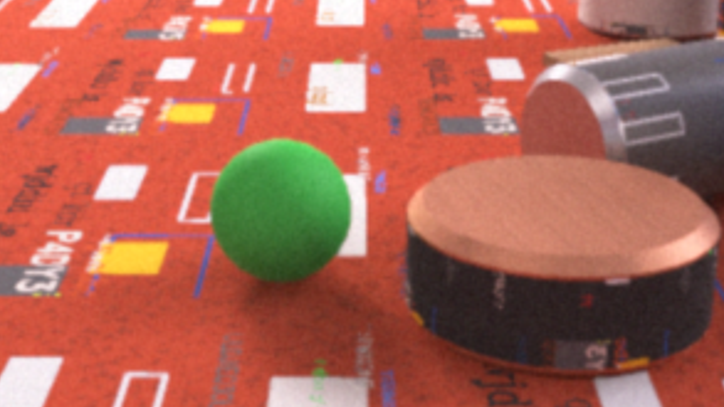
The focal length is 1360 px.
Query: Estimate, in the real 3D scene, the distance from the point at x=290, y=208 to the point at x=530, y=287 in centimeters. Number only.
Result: 8
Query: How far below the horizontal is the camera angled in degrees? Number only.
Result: 21
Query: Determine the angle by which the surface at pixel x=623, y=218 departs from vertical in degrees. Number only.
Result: 90
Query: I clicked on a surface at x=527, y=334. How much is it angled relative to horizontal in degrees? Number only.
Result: 90
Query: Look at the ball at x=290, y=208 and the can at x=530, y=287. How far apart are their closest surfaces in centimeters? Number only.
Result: 2
